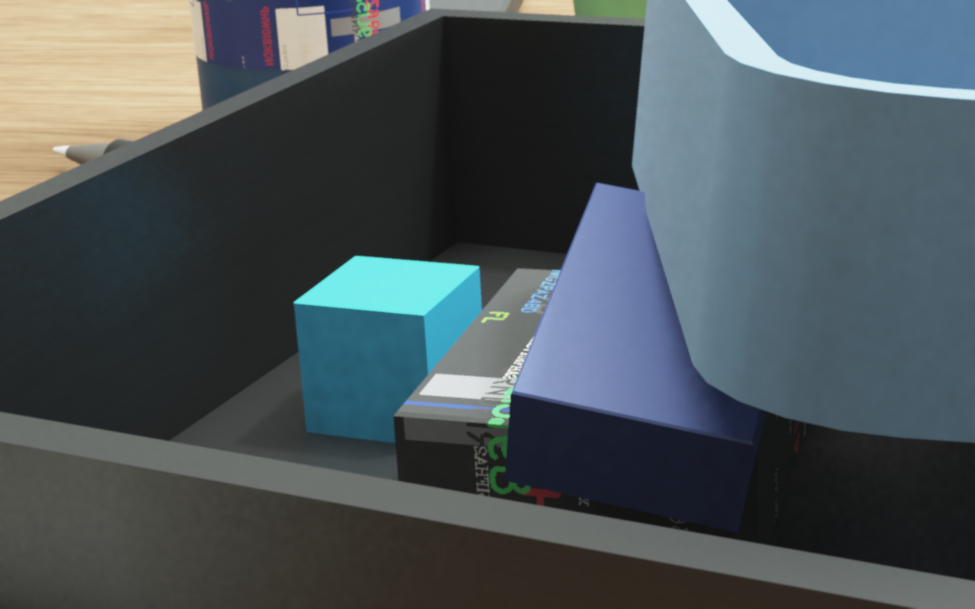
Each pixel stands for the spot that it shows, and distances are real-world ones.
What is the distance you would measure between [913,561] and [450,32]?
24.5cm

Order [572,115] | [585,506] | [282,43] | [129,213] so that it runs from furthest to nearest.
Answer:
[282,43] > [572,115] > [129,213] > [585,506]

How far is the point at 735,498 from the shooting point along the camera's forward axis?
0.342 metres

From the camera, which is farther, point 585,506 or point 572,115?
point 572,115

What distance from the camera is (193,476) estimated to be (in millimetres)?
269

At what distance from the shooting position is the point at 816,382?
0.868ft

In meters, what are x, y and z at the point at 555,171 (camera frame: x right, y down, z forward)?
(0.021, -0.040, 0.560)

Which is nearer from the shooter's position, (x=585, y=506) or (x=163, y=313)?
(x=585, y=506)

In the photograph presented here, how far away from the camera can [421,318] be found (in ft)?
1.417

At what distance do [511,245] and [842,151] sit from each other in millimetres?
323

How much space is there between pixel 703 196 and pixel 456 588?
7.6 cm

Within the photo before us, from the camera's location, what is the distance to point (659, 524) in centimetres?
38.1

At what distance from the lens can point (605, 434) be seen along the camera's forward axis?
341 mm

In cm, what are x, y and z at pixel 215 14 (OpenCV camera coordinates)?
(-9.6, -10.3, 66.1)

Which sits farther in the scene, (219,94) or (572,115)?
(219,94)

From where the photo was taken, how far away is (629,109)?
1.777 ft

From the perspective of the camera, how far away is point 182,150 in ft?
1.467

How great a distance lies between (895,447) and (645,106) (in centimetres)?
10.0

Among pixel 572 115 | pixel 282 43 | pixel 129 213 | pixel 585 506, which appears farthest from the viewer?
pixel 282 43

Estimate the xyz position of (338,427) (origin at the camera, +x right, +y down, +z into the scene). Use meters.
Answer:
(-0.036, 0.030, 0.452)

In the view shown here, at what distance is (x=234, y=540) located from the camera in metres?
0.270

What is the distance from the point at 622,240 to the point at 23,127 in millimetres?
441

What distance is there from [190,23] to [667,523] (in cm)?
61.3
